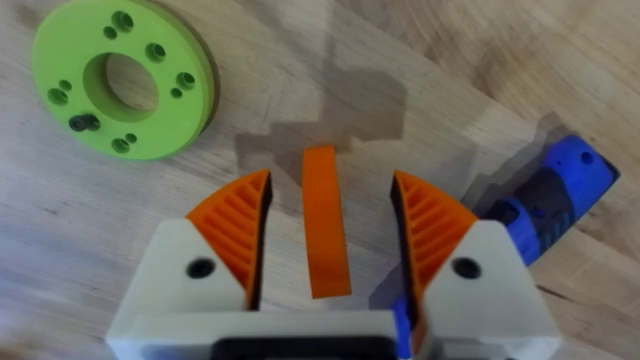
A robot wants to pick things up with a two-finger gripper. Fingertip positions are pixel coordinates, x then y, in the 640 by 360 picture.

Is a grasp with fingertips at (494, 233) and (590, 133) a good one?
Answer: Yes

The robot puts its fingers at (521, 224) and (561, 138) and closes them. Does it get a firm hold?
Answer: No

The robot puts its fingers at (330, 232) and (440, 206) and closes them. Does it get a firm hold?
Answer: No

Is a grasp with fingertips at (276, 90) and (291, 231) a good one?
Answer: No

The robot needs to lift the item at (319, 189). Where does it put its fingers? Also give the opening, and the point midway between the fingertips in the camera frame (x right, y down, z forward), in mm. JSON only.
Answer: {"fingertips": [[285, 230], [364, 221]], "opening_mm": 42, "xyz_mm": [0, 27, 194]}

